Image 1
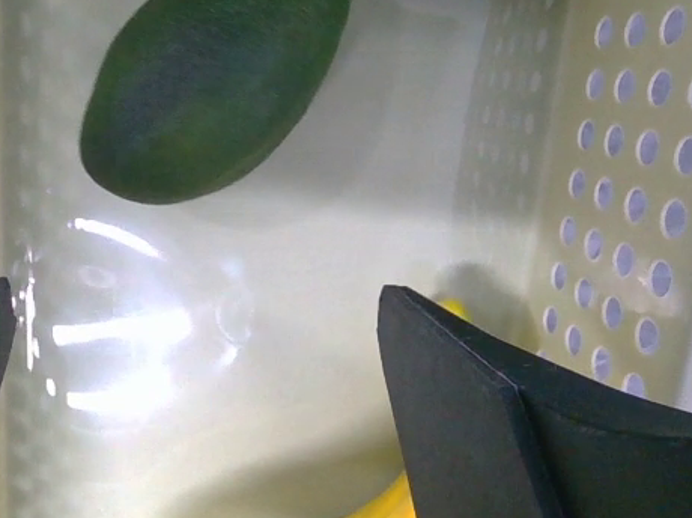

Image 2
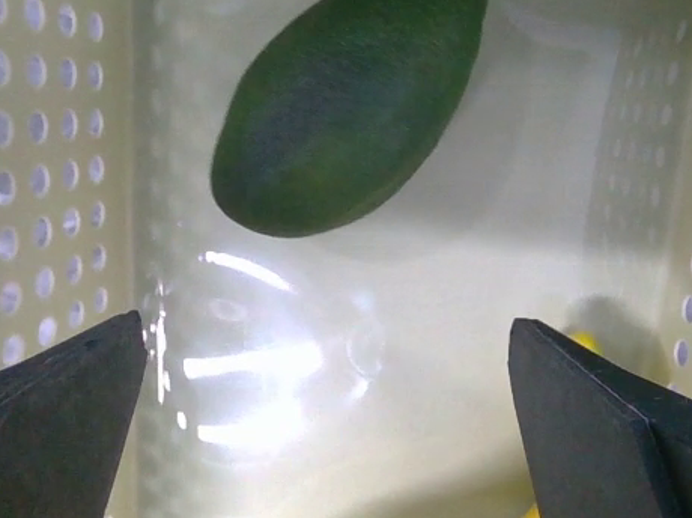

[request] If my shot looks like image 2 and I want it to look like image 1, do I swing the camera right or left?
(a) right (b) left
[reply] (a)
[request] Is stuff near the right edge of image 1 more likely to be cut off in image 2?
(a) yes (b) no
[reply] (a)
